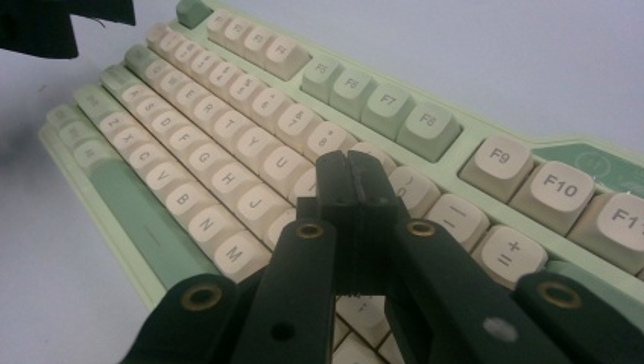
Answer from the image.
Query: distance from camera to the spot at column 63, row 223 in centimetres?
Result: 18.4
Query: Estimate the true distance between the spot at column 47, row 313 and the spot at column 401, row 237. Use centimetres.
Result: 17.9
Query: The spot at column 369, row 226 is how far from the camera in centimetres?
Result: 7.9
Query: The spot at column 401, row 237 is it farther from camera than the spot at column 357, row 67?
Result: no
Query: What's the as-the-crow-flies distance from the spot at column 307, row 76 to the spot at column 369, row 226 in centimetres?
Result: 9.6
Query: Tell me if the spot at column 590, row 244 is nearer to the camera than 20 centimeters.
Result: yes
